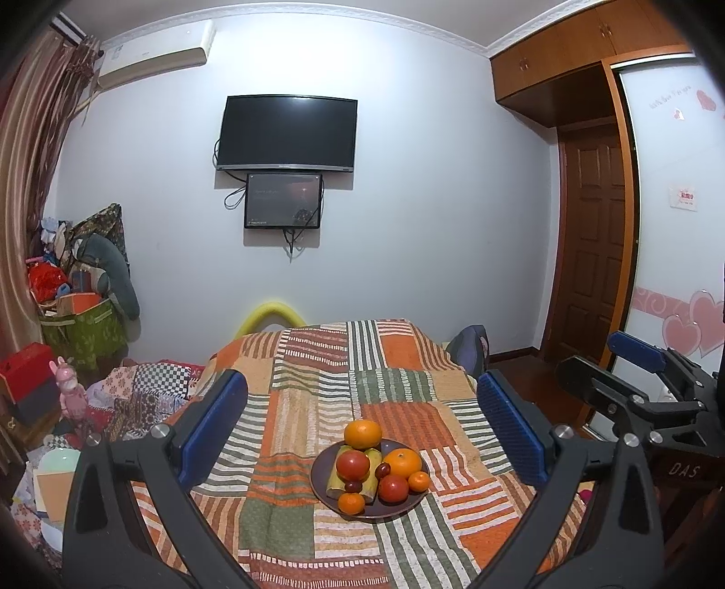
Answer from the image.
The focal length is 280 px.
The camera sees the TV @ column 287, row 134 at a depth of 122.9 centimeters.
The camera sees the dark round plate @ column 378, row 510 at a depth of 31.1 centimeters.
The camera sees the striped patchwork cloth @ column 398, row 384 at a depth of 67.7 centimeters.
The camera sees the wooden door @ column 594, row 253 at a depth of 152.3 centimeters.
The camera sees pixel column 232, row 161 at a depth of 119.0 centimeters.
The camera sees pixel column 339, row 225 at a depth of 148.5 centimeters.
